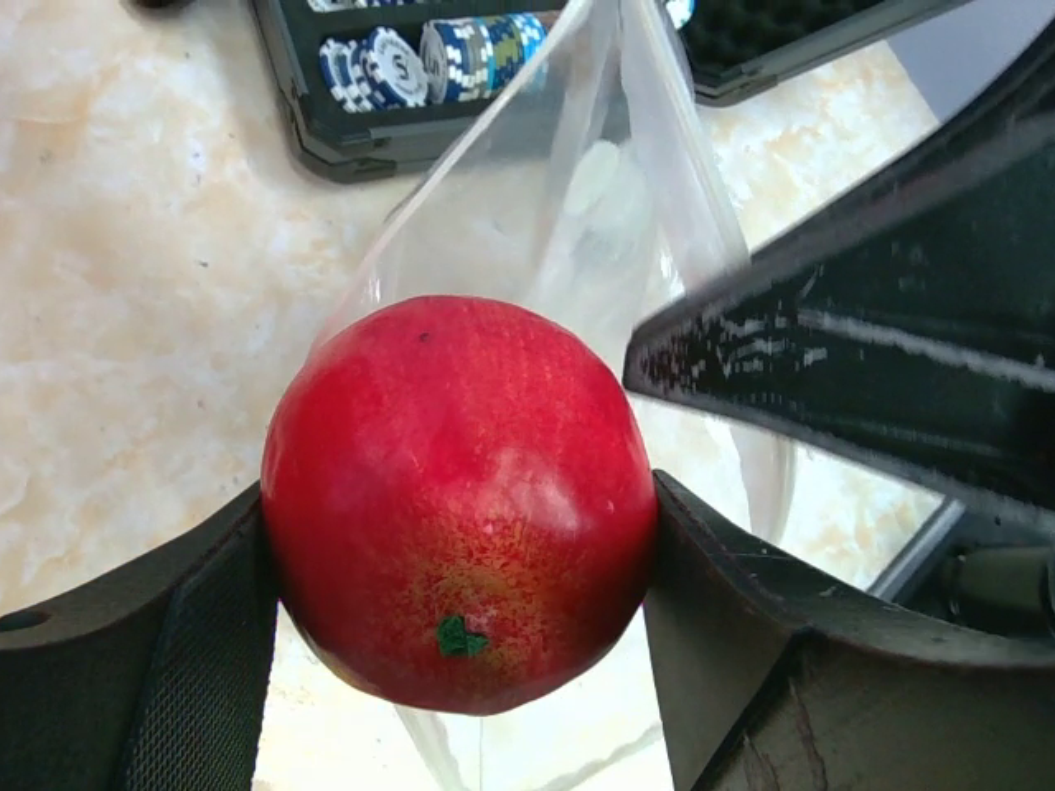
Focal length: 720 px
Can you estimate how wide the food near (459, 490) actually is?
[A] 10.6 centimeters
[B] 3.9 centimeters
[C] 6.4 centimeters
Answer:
C
